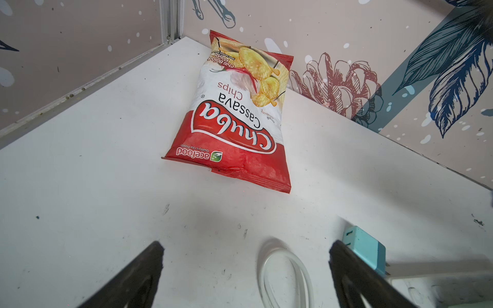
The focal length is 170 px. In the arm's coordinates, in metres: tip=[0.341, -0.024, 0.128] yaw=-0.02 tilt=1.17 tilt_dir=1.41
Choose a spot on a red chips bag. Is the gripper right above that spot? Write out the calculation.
Red chips bag: at (228, 138)
Spot straight below the gripper: (208, 275)
Error right in the picture ≈ 0.003 m
Error up in the picture ≈ 0.143 m
Picture right, in the arm's axes = (cos(yaw), sin(yaw)) = (cos(-0.02), sin(-0.02)) = (1.000, -0.020)
Picture up, in the arm's axes = (-sin(yaw), cos(yaw)) = (0.020, 1.000)
Move = error right · picture right + error up · picture up = 0.003 · (1.000, -0.020) + 0.143 · (0.020, 1.000) = (0.006, 0.143) m
Target = tip + move = (0.341, -0.024) + (0.006, 0.143) = (0.347, 0.119) m
Distance to move = √(0.006² + 0.143²) = 0.143 m
Lined up (within 0.02 m)? 0.143 ≥ 0.02, so no
